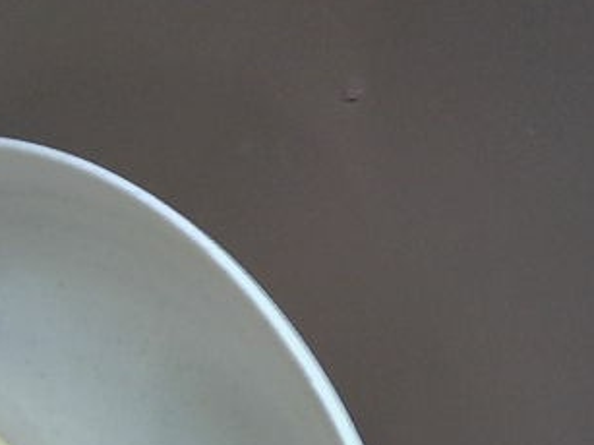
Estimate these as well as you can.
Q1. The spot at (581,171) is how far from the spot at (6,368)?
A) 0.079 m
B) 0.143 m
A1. B)

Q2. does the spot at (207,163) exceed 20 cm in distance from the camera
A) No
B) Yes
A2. B)

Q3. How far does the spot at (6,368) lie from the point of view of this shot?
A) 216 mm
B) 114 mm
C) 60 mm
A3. A)

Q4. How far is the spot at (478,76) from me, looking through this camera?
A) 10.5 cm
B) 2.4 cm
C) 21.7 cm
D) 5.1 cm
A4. C)

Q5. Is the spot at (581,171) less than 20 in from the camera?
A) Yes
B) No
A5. A)

